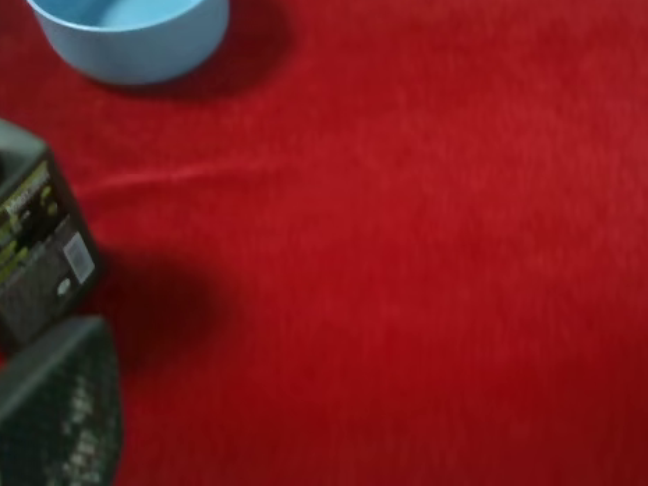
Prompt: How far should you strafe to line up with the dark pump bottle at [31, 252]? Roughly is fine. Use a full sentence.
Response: The left/right displacement of the dark pump bottle at [31, 252] relative to the tool tip is 6 in left.

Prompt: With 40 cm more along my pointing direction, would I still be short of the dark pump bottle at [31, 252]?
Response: No

